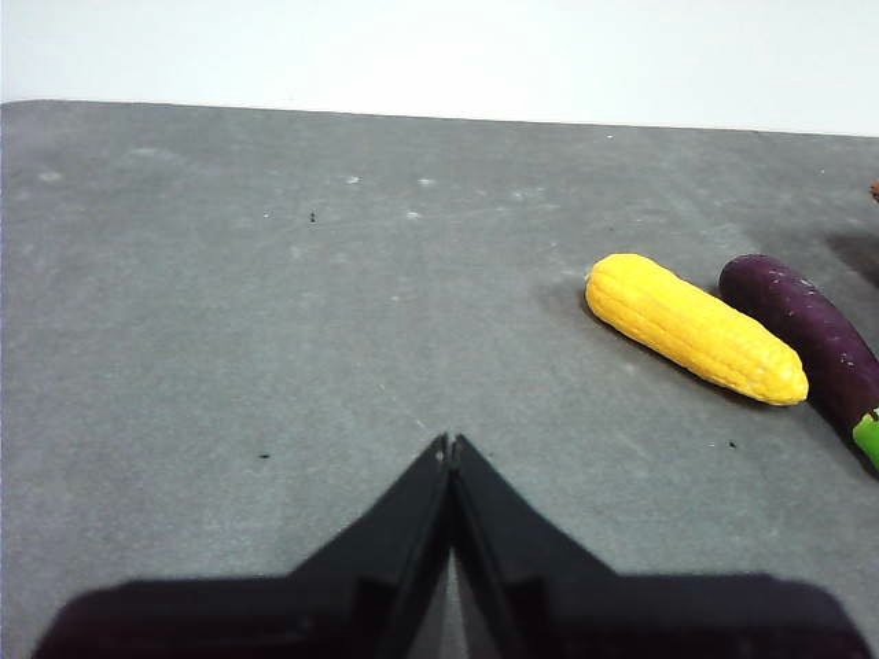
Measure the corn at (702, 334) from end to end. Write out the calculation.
True span ~ 13.2 cm
Opposite edges: (591, 270), (807, 394)
Span in the image = sqrt((807 - 591)**2 + (394 - 270)**2) = 249 px
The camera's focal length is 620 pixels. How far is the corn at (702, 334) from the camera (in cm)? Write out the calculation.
Depth = focal length * true span / span in the image = 620 * 13.2 / 249 = 32.9 cm
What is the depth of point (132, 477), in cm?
26.1
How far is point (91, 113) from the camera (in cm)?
63.1
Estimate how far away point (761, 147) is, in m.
0.70
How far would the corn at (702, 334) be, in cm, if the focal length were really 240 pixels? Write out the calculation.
Depth = focal length * true span / span in the image = 240 * 13.2 / 249 = 12.7 cm
